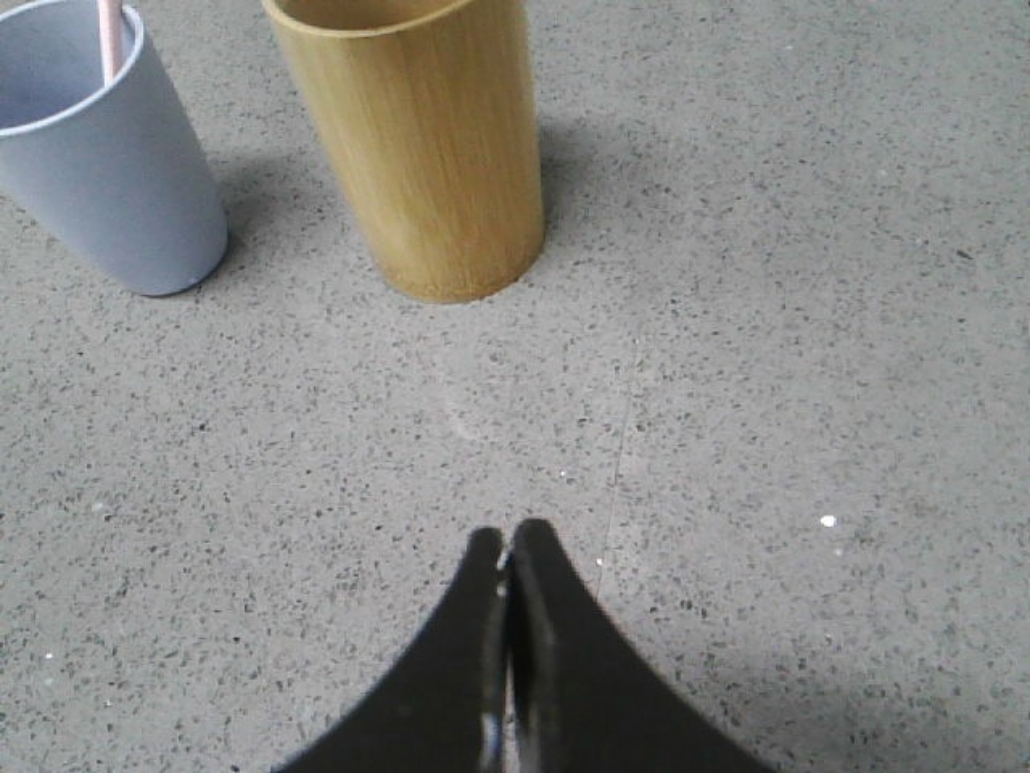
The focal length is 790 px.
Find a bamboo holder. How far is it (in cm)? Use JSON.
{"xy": [416, 87], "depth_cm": 24.0}
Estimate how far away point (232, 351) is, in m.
0.334
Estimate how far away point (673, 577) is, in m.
0.264
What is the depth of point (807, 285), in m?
0.321
